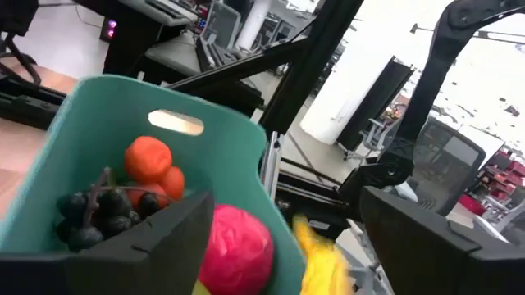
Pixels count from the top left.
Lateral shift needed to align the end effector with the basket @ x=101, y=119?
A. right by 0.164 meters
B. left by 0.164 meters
B
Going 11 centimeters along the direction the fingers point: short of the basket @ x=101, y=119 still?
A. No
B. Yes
B
